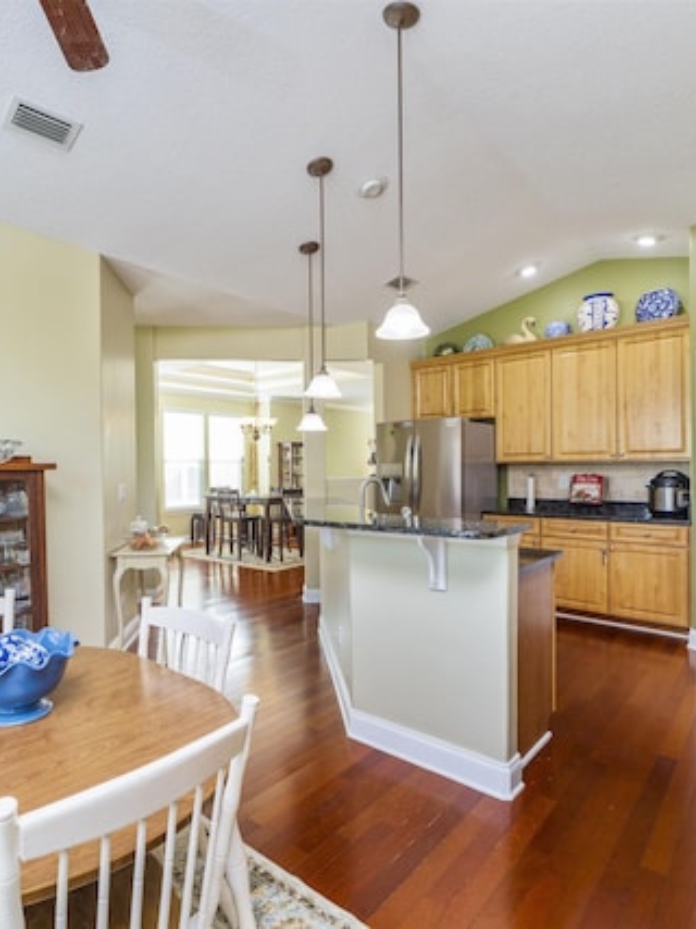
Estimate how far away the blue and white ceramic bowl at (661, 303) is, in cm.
433.4
